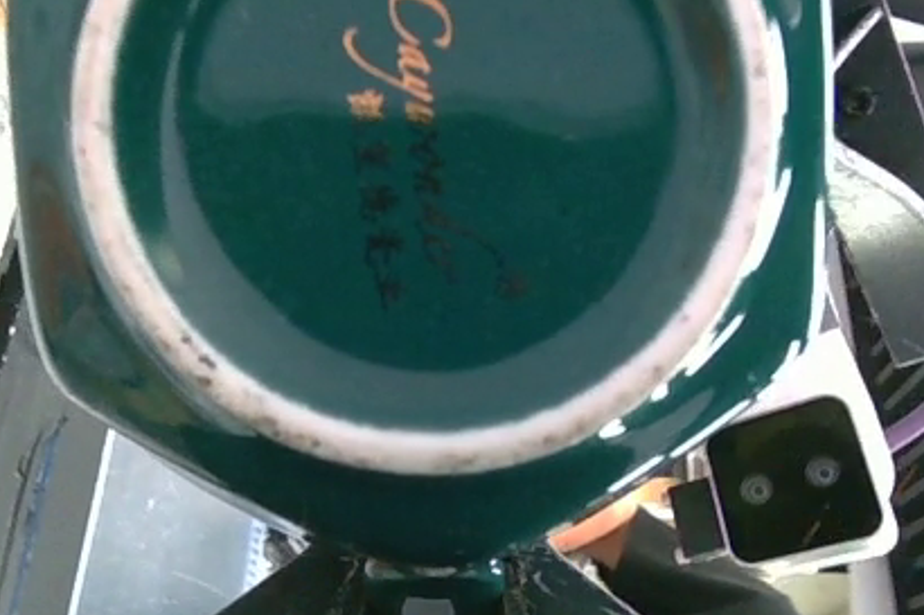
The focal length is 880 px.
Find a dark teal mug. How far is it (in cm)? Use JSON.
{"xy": [424, 136], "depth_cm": 8.3}
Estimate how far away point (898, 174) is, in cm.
19.1
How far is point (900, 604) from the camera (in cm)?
309.9
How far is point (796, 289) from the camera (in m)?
0.086
